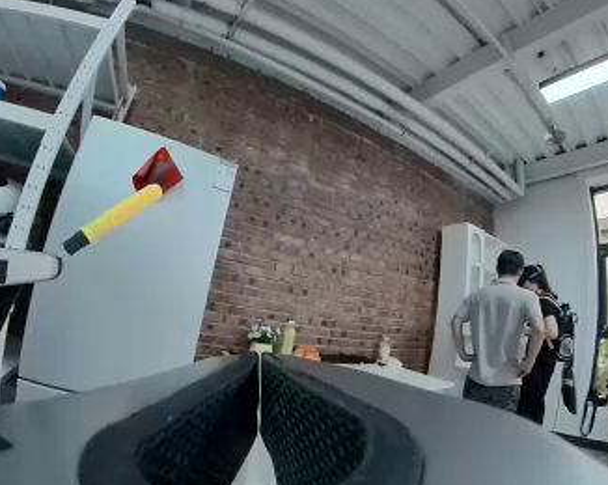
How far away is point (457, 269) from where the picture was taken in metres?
2.262

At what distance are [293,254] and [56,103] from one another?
5.369 ft

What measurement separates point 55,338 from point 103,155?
0.575 metres

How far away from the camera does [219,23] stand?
130.8 cm

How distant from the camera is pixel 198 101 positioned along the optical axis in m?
1.502

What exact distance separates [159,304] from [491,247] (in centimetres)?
276.0

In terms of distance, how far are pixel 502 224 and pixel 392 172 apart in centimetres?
186.3

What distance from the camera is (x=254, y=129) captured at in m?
1.679

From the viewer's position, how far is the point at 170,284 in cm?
80.5

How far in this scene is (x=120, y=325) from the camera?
2.350ft

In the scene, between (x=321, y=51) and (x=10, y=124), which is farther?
(x=321, y=51)

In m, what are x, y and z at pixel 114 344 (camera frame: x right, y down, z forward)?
(-0.549, 0.314, 0.703)

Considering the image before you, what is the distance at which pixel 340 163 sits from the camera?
2.011 meters

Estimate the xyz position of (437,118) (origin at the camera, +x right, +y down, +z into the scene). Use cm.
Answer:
(103.4, -91.9, 196.1)

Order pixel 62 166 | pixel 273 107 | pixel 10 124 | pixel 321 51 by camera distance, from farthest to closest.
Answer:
pixel 273 107
pixel 321 51
pixel 62 166
pixel 10 124

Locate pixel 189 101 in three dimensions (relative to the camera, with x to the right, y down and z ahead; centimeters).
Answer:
(-67.3, -84.5, 147.1)

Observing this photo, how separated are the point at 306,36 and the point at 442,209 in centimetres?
199.4

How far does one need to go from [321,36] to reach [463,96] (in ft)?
4.298

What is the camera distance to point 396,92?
1.750m

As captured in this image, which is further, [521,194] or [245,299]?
[521,194]

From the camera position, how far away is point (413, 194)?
7.884 ft

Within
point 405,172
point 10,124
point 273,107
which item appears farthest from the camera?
point 405,172
